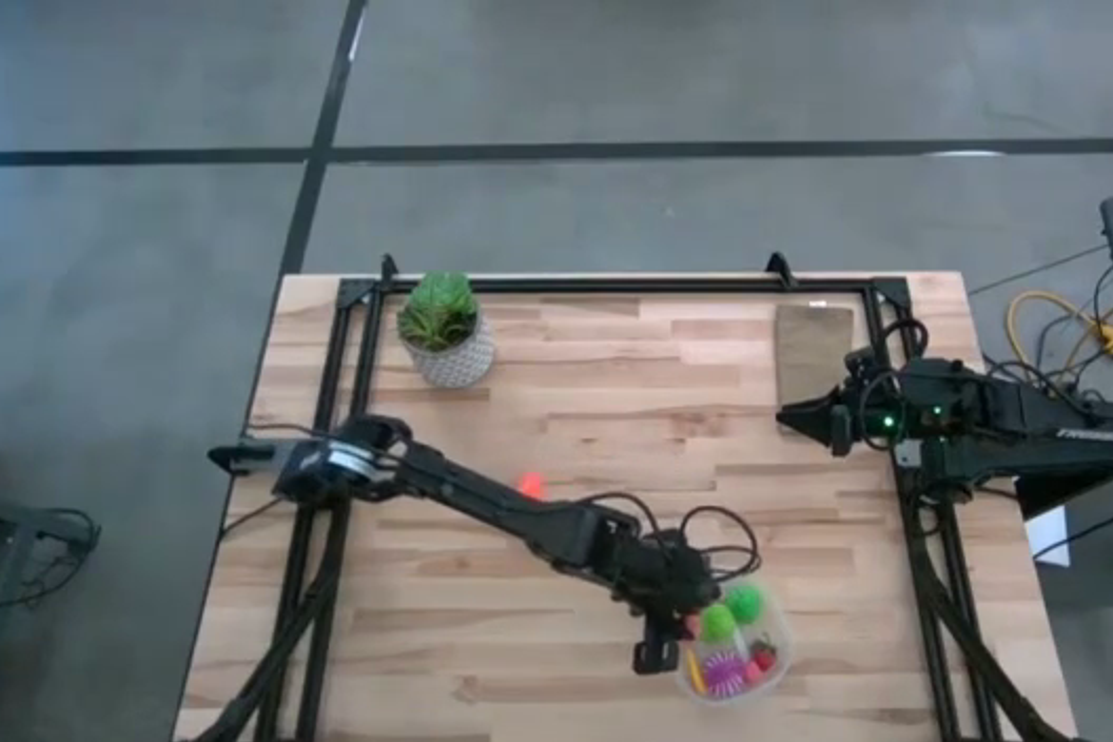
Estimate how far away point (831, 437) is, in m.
0.766
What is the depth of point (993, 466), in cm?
88.5
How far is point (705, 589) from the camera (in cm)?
76.0
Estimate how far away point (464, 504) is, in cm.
68.5
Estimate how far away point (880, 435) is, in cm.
81.0
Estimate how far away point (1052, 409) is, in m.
0.753
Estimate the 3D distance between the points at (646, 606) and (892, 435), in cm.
35.7
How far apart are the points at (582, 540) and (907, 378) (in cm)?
39.3
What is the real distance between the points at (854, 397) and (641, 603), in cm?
35.3
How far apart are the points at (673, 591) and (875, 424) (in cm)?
32.1
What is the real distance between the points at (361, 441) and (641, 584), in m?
0.333
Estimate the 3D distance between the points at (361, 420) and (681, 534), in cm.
41.8
